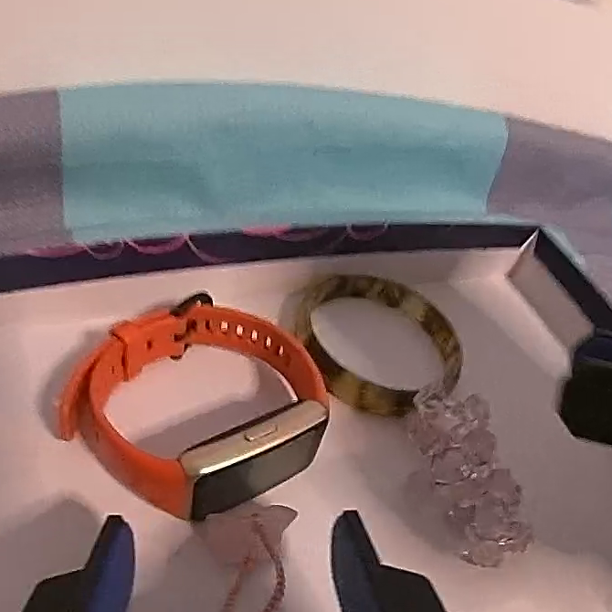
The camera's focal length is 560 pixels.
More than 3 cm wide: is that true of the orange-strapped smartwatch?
Yes.

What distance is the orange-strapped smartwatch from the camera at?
13.2 cm.

